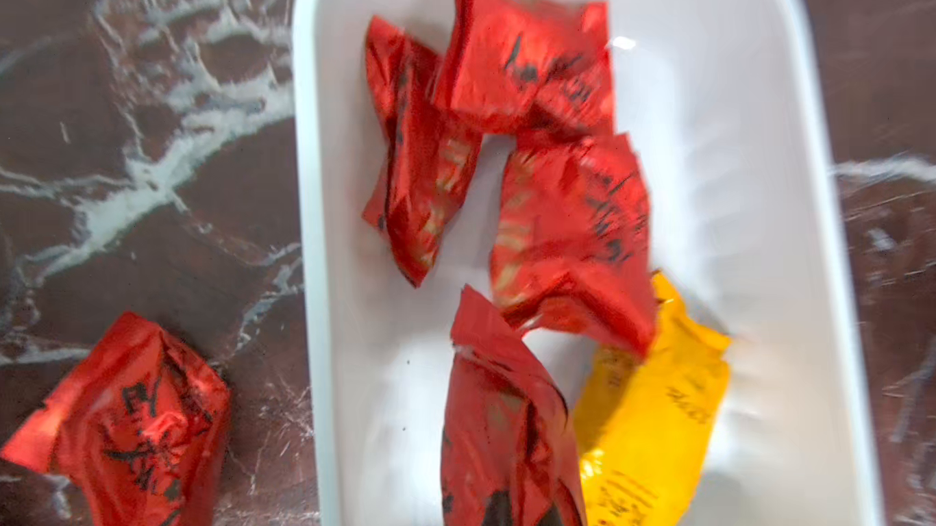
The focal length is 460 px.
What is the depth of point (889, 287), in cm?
23.2
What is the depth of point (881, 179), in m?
0.238
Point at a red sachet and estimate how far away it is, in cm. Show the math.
Pixel: (417, 200)
Endpoints: (421, 283), (424, 46)
Apparent span = sqrt((424 - 421)^2 + (283 - 46)^2) = 237 px
Real span ≈ 8.1 cm
Depth = focal length * real span / apparent span = 460 * 8.1 / 237 = 15.7 cm
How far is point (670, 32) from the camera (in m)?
0.193
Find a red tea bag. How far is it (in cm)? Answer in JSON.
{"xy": [572, 279], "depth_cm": 14.4}
